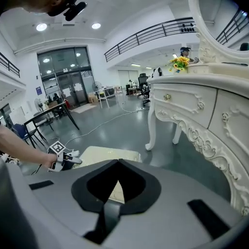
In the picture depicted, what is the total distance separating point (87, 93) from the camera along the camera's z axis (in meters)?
4.715

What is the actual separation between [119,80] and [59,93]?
493.2cm

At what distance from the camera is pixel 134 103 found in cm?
280.3

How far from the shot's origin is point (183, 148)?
77.9 cm

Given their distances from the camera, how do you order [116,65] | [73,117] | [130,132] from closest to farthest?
[130,132]
[73,117]
[116,65]

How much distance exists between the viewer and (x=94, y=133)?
4.527 ft

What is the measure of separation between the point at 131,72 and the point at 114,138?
6.839 metres

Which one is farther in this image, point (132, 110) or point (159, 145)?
point (132, 110)

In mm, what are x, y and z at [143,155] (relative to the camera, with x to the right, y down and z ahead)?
(230, 364, 827)

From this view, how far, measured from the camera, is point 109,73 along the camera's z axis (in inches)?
205.26

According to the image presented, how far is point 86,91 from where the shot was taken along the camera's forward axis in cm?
463.0

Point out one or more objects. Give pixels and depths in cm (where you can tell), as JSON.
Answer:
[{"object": "dressing table", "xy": [204, 102]}, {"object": "stool", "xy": [102, 152], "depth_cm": 41.5}]

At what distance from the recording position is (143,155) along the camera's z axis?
2.703 feet

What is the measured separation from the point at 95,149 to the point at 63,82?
5.446 metres

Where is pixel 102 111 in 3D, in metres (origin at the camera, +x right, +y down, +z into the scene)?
(-0.792, -0.495, 2.602)

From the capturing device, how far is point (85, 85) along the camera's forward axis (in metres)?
4.467

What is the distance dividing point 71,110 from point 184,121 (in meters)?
5.499

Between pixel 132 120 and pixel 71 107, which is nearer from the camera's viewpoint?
pixel 132 120
